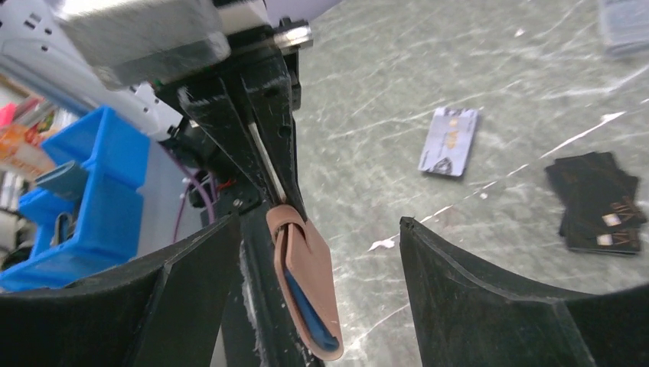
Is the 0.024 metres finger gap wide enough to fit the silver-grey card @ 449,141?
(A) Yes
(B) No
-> (B) No
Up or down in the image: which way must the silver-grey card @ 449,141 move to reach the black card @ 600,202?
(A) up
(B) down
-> (B) down
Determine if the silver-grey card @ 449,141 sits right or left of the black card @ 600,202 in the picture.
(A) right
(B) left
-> (B) left
